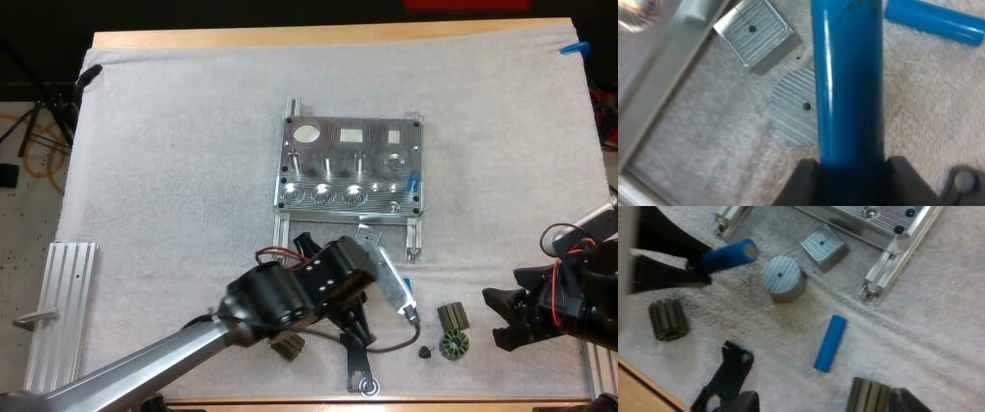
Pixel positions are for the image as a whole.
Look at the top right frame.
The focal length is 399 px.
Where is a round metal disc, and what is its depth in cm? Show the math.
Position in the image: (790, 116)
Opposite edges: (790, 71), (793, 142)
Apparent span = sqrt((793 - 790)**2 + (142 - 71)**2) = 71 px
True span ~ 4.4 cm
Depth = focal length * true span / apparent span = 399 * 4.4 / 71 = 24.7 cm
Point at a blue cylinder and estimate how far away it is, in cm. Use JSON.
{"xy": [849, 85], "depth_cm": 8.3}
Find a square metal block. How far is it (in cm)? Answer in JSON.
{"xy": [754, 29], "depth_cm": 25.9}
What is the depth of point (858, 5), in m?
0.080
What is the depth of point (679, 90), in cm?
29.6
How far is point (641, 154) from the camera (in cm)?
29.6
